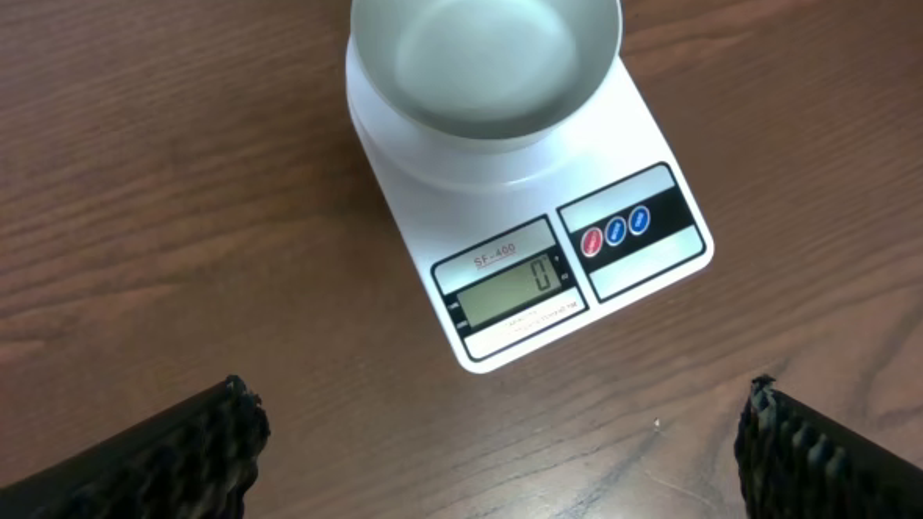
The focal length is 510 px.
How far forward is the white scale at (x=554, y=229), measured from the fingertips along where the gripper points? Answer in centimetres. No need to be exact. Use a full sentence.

The forward offset of the white scale at (x=554, y=229) from the gripper's fingertips along the approach axis is 17 cm.

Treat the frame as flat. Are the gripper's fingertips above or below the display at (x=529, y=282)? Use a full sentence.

In the frame, the gripper's fingertips are below the display at (x=529, y=282).

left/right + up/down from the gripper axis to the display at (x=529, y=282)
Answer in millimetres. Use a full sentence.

The alignment correction needed for the display at (x=529, y=282) in the tool frame is 13 mm right and 65 mm down.

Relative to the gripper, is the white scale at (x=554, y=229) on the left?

no

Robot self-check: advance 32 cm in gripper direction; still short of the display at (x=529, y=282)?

no

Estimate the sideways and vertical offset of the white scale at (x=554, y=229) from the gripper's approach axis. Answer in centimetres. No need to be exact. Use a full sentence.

Aligning the claw with the white scale at (x=554, y=229) in the gripper frame takes 3 cm right and 4 cm down.

